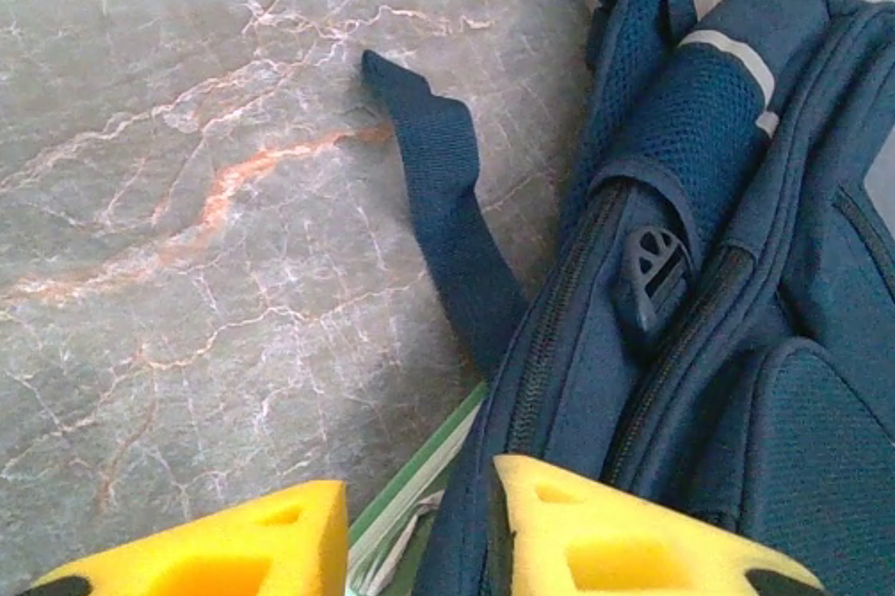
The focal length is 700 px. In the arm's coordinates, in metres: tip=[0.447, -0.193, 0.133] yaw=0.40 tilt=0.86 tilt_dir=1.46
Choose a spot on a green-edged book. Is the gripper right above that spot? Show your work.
Green-edged book: at (395, 541)
Going straight down, the gripper lands at: (212, 463)
Error right in the image ~ 0.052 m
Error up in the image ~ -0.023 m
Image right, in the arm's axes = (cos(yaw), sin(yaw)) = (cos(0.40), sin(0.40)) = (0.921, 0.389)
Image up, in the arm's axes = (-sin(yaw), cos(yaw)) = (-0.389, 0.921)
Move = error right * image right + error up * image up = 0.052 * (0.921, 0.389) + (-0.023) * (-0.389, 0.921) = (0.057, -0.001) m
New position = tip + move = (0.447, -0.193) + (0.057, -0.001) = (0.504, -0.194) m
Distance to move = sqrt(0.057**2 + (-0.001)**2) = 0.057 m
Lined up (within 0.02 m)? 0.057 >= 0.02, so no
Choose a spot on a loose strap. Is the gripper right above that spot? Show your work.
Loose strap: at (443, 209)
Going straight down, the gripper lands at: (212, 463)
Error right in the image ~ 0.069 m
Error up in the image ~ 0.081 m
Image right, in the arm's axes = (cos(yaw), sin(yaw)) = (cos(0.40), sin(0.40)) = (0.921, 0.389)
Image up, in the arm's axes = (-sin(yaw), cos(yaw)) = (-0.389, 0.921)
Move = error right * image right + error up * image up = 0.069 * (0.921, 0.389) + 0.081 * (-0.389, 0.921) = (0.032, 0.101) m
New position = tip + move = (0.447, -0.193) + (0.032, 0.101) = (0.479, -0.092) m
Distance to move = sqrt(0.032**2 + 0.101**2) = 0.106 m
Lined up (within 0.02 m)? 0.106 >= 0.02, so no
